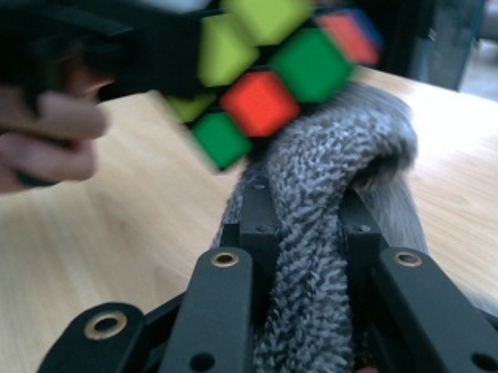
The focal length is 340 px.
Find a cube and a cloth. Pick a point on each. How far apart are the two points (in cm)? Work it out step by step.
Cube: at (274, 62), depth ≈ 9.0 cm
Cloth: at (321, 210), depth ≈ 7.9 cm
Gap in the image plane ≈ 4.0 cm
Depth gap = 9.0 - 7.9 = 1.1 cm
Straight-line distance = sqrt(gap in the image plane^2 + depth gap^2) = sqrt(4.0^2 + 1.1^2) = 4.1 cm
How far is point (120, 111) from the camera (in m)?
0.43
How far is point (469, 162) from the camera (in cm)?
32.3
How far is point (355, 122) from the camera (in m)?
0.09
